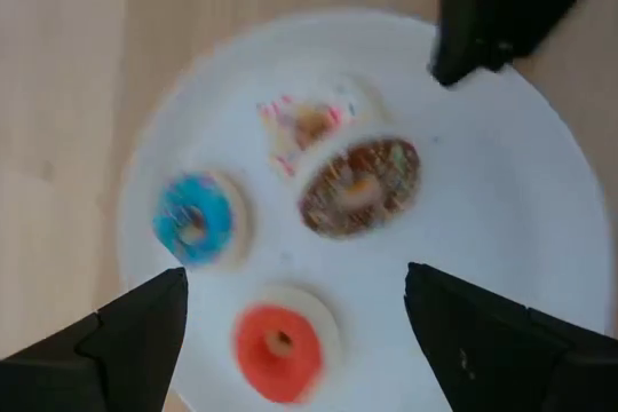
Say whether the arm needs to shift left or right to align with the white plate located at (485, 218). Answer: right
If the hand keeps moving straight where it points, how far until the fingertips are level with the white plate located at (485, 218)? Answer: ~1.3 in
